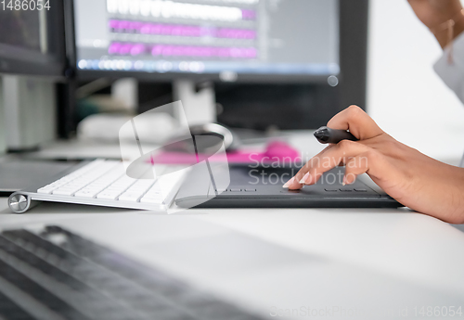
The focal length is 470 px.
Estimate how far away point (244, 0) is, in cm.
103.0
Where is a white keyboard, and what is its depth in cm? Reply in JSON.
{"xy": [110, 187], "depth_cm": 59.4}
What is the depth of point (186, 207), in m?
0.582
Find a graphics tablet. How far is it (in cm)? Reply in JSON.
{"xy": [279, 197], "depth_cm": 58.2}
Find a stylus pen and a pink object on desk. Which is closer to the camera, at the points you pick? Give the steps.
Stylus pen: pixel (333, 135), depth ≈ 58.3 cm
Pink object on desk: pixel (235, 156), depth ≈ 85.1 cm
Compare the depths: 58.3 < 85.1
Closer to the camera: stylus pen
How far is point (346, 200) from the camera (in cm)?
57.7
